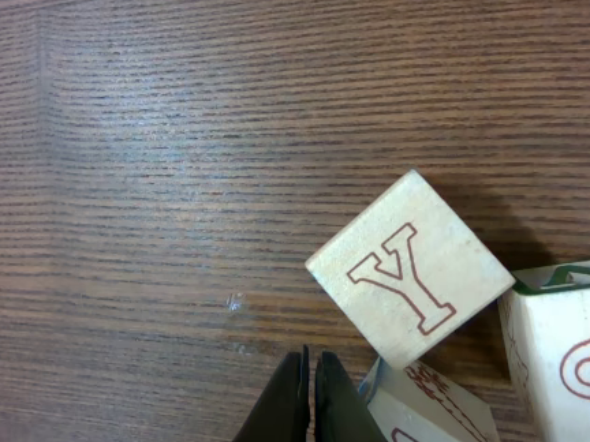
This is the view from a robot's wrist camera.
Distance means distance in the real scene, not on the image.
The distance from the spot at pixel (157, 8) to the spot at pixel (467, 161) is 3.9 inches.
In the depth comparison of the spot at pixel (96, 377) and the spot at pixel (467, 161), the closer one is the spot at pixel (467, 161).
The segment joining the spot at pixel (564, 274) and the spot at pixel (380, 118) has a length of 2.3 inches.
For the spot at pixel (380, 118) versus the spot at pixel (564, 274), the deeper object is the spot at pixel (380, 118).
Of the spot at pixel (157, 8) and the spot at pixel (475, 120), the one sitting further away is the spot at pixel (157, 8).
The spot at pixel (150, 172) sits 5.3 inches from the camera.
